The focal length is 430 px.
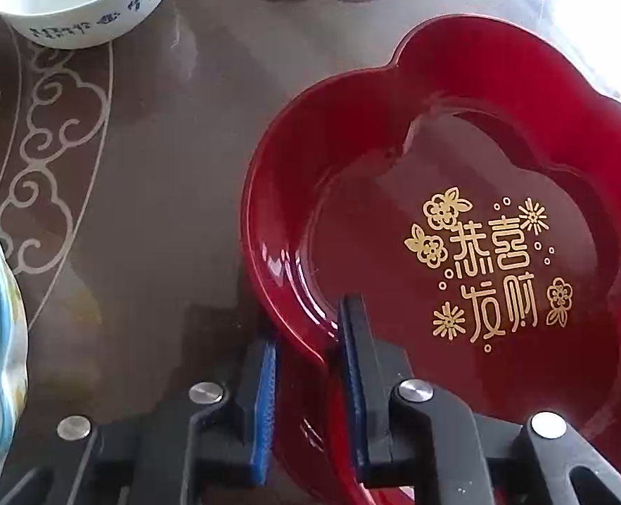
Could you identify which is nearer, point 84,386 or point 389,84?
point 389,84

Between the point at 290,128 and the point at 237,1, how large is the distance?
14.6cm

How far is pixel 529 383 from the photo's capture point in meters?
0.137

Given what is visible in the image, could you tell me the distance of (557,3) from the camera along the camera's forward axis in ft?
0.864

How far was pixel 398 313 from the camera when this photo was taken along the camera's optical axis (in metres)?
0.138

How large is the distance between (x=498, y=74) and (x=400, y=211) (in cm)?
7.0

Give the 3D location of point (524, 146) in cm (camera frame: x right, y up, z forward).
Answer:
(8.9, 4.2, 16.0)

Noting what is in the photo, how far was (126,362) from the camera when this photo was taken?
6.60 inches

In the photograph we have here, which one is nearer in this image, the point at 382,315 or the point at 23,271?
the point at 382,315

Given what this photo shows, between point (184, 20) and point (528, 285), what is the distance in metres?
0.211

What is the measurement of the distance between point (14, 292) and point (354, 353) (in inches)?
4.89

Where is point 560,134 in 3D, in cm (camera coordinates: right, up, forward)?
(10.5, 4.6, 15.4)

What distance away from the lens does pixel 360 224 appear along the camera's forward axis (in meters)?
0.143

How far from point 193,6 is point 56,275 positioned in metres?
0.158

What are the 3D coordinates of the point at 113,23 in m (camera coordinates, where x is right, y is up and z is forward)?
(-0.090, 0.101, 0.161)

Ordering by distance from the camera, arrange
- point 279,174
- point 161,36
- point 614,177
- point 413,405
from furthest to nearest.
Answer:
1. point 161,36
2. point 614,177
3. point 279,174
4. point 413,405

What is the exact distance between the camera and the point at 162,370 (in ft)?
0.557

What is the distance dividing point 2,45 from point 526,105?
10.77 inches

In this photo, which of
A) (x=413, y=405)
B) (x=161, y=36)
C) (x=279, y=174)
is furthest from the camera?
(x=161, y=36)

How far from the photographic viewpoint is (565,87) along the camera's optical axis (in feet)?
0.469

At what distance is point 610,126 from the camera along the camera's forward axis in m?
0.143

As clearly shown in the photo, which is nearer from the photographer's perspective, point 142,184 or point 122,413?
point 122,413

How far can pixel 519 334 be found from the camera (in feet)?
0.459
